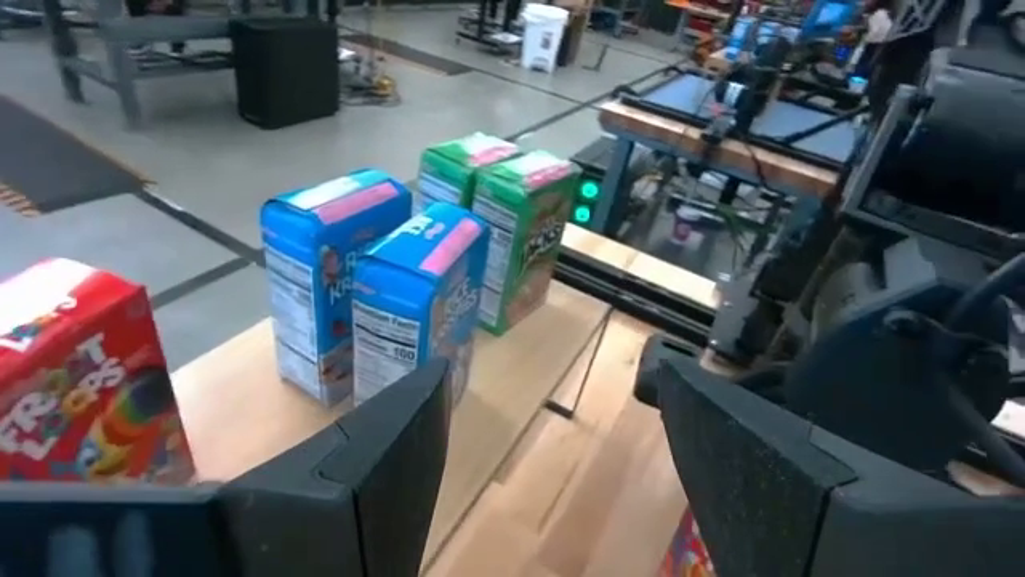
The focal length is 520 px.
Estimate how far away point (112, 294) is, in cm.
19.0
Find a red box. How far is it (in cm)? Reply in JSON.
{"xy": [90, 423], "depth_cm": 19.2}
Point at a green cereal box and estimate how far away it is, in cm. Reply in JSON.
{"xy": [524, 191], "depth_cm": 33.2}
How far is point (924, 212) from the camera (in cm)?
21.2
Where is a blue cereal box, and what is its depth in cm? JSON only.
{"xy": [322, 221], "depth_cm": 25.2}
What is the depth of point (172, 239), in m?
2.07
